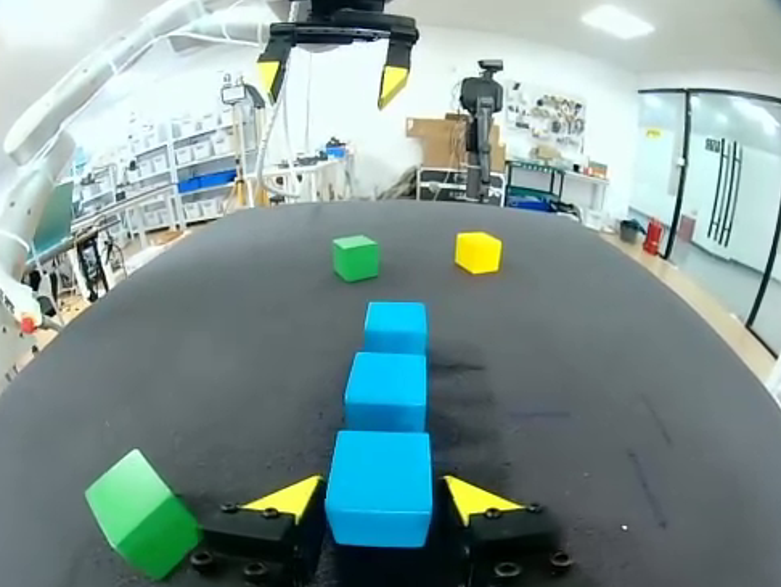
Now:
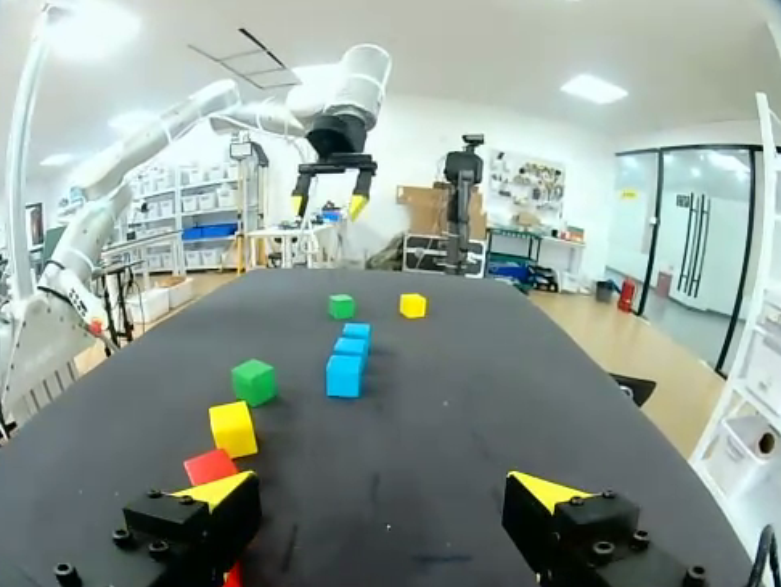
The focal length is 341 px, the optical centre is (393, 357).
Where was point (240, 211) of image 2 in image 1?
[238, 156]
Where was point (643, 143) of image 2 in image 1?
[669, 83]
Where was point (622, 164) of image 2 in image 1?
[646, 102]
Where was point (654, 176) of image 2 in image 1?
[681, 117]
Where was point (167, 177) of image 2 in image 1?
[158, 132]
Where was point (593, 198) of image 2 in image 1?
[616, 134]
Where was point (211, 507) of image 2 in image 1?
on the gripper
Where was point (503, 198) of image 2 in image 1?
[521, 130]
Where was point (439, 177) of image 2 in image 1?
[454, 106]
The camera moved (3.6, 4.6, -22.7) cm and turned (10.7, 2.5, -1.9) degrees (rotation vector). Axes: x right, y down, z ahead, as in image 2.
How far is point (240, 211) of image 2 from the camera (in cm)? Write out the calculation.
Same point in image 1: (238, 156)
Lens distortion: too large to triangulate
Depth by eye ≈ 400.7 cm
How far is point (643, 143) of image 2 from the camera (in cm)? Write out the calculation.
Same point in image 1: (669, 83)
Lens distortion: too large to triangulate
Depth by eye ≈ 308.1 cm
